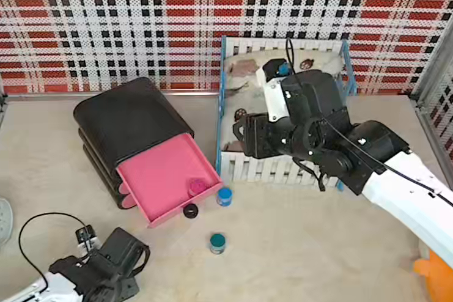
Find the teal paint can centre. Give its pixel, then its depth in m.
(217, 242), 0.941 m
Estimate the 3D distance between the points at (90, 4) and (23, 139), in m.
0.392
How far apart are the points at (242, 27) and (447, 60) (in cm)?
52.8
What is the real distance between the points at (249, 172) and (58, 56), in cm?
60.5
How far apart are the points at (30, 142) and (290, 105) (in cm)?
78.6
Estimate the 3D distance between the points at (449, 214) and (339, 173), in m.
0.121
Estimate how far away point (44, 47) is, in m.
1.188
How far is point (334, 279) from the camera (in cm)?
91.1
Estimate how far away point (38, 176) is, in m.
1.070
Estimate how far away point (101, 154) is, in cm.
91.8
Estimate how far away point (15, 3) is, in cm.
107.1
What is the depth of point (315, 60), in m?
1.040
